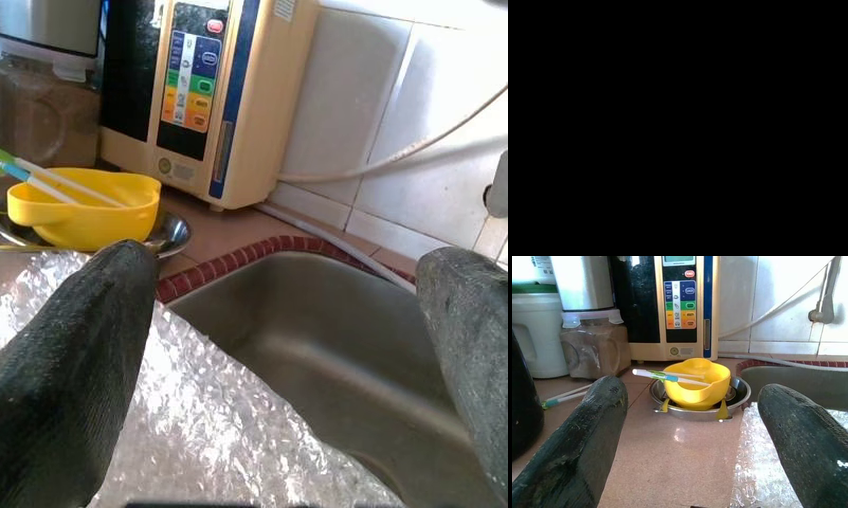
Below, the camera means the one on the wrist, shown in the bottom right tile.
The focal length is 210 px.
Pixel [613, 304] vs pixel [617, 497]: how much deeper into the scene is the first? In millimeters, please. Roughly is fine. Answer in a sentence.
Pixel [613, 304] sits 283 millimeters further back.

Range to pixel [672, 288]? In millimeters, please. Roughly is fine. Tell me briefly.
About 456 millimeters.

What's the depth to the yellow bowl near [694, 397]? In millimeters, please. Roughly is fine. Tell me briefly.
Approximately 285 millimeters.

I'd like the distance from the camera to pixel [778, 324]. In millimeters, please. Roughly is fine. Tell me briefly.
607 millimeters or so.

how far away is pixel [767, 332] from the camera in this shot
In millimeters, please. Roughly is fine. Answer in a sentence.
Pixel [767, 332] sits about 619 millimeters away.

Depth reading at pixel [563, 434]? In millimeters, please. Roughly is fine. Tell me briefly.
Depth: 61 millimeters.

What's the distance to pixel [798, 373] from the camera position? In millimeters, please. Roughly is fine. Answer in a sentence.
Pixel [798, 373] sits about 552 millimeters away.

